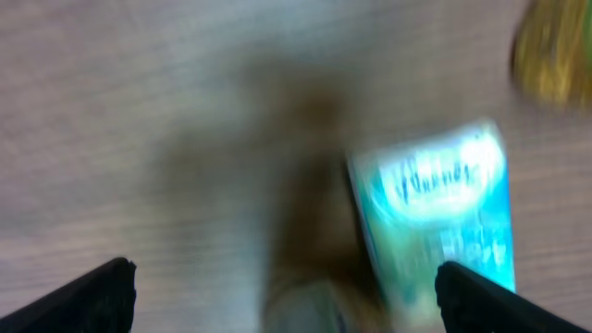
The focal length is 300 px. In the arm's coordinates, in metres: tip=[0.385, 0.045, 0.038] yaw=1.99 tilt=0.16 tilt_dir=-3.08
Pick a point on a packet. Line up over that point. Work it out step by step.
Packet: at (430, 183)
Where the gripper would land: (288, 214)
Error right in the picture: about 0.051 m
Error up in the picture: about 0.023 m
Picture right, in the arm's axes = (cos(yaw), sin(yaw)) = (cos(1.99), sin(1.99)) = (-0.407, 0.913)
Picture up, in the arm's axes = (-sin(yaw), cos(yaw)) = (-0.913, -0.407)
Move = error right * picture right + error up * picture up = 0.051 * (-0.407, 0.913) + 0.023 * (-0.913, -0.407) = (-0.042, 0.037) m
New position = tip + move = (0.385, 0.045) + (-0.042, 0.037) = (0.343, 0.082) m
Distance to move = sqrt((-0.042)^2 + 0.037^2) = 0.056 m
Lined up before the move (within 0.02 m)? 0.056 >= 0.02, so no
